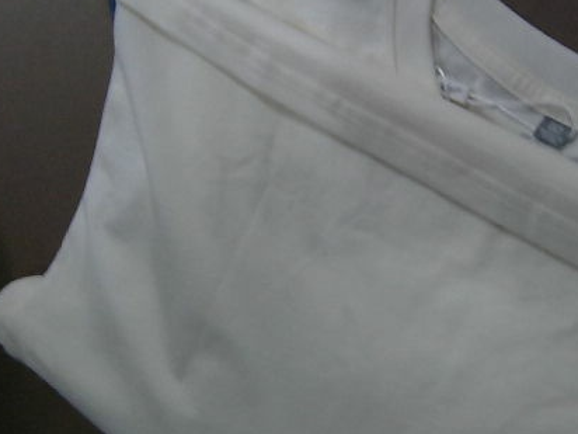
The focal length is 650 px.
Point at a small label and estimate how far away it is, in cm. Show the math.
Location: (553, 132)
Opposite edges: (539, 126), (570, 141)
Apparent span = √((570 - 539)² + (141 - 126)²) = 34 px
Physical span ≈ 1.5 cm
Depth = focal length · physical span / apparent span = 650 · 1.5 / 34 = 28.7 cm
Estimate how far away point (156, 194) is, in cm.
38.0
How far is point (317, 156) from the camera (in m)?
0.338
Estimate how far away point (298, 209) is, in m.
0.346
